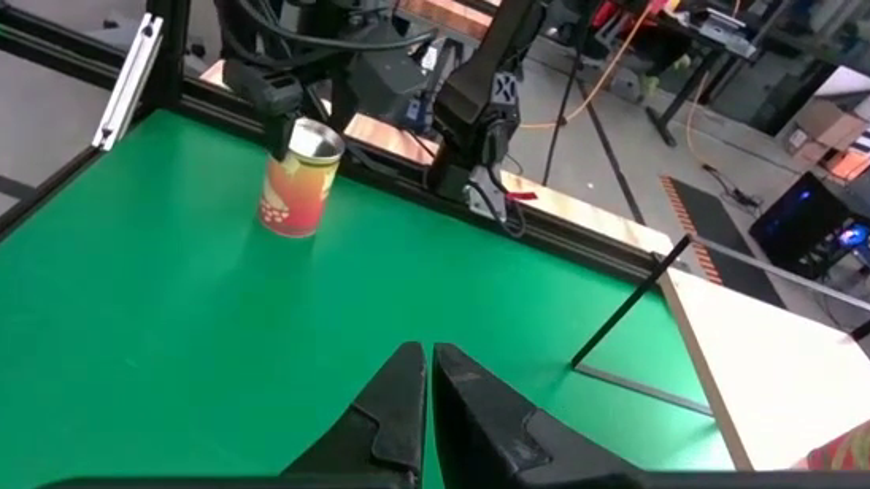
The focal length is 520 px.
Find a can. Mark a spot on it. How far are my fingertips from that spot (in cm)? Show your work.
Where the fingertips would meet: pixel (439, 373), depth ≈ 10.9 cm
Can: pixel (299, 177), depth ≈ 47.3 cm
Forward = object depth - fingertip depth = 47.3 - 10.9 = 36.4 cm
Right of the fingertips ≈ -9.3 cm
Down from the fingertips ≈ -11.7 cm
Straight-line distance = sqrt(forward^2 + right^2 + down^2) = sqrt(36.4^2 + (-9.3)^2 + (-11.7)^2) = 39.3 cm
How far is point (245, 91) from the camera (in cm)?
37.6
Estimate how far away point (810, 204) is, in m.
3.050
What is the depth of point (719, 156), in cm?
424.5
